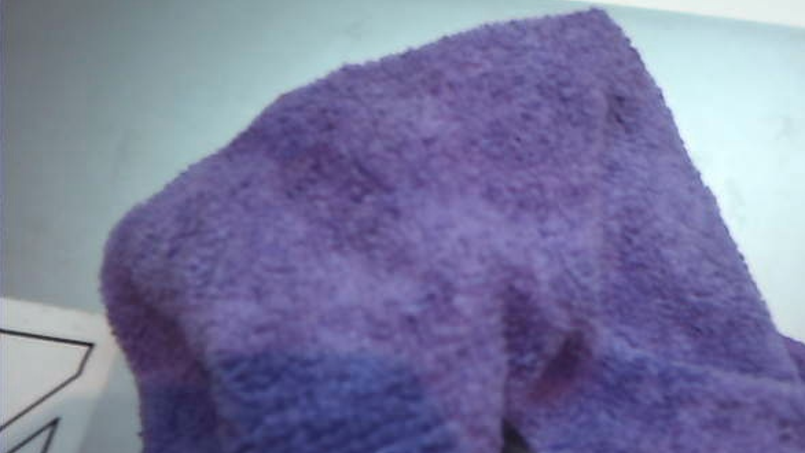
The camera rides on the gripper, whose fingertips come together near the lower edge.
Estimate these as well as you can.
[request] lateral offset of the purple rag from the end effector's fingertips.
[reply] Close to 0.4 inches to the right.
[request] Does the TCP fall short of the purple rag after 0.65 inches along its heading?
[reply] yep
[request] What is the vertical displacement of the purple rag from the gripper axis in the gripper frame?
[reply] The purple rag is 0.5 inches up.
